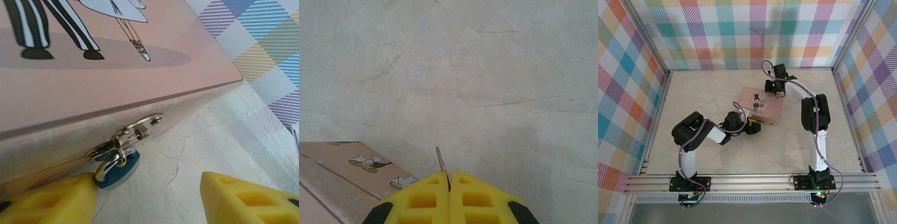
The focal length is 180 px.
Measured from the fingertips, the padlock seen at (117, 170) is 0.02 m away.
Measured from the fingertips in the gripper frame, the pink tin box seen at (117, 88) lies 0.01 m left, 0.05 m up and 0.02 m back.
